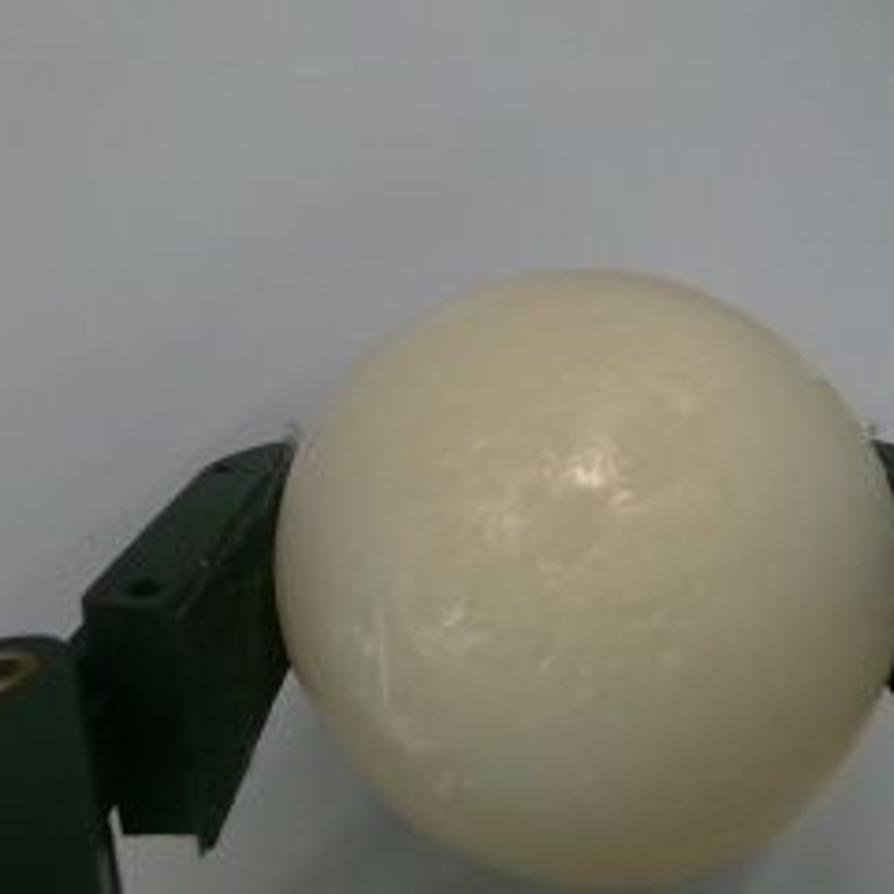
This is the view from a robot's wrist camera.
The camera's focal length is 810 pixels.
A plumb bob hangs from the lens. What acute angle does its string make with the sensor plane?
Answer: 63 deg
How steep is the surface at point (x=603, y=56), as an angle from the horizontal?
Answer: 0 deg
